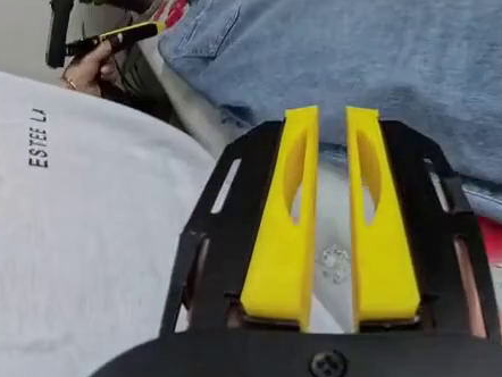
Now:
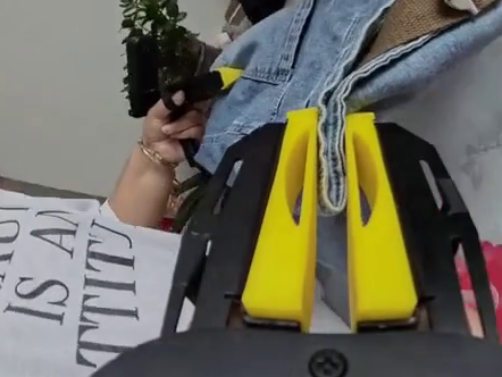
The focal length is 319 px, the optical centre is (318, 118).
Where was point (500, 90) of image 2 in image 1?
out of view
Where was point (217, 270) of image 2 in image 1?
on the gripper
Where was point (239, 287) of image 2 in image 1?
on the gripper
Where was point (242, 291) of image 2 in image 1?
on the gripper
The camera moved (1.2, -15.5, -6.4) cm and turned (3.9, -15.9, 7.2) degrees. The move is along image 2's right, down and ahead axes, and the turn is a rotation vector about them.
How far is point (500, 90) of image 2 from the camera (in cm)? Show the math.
Match in image 1: out of view, so can't triangulate
Depth ≈ 27.6 cm
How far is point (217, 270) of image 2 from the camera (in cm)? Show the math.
Match in image 1: it moves with the camera, so can't triangulate
Depth ≈ 6.5 cm
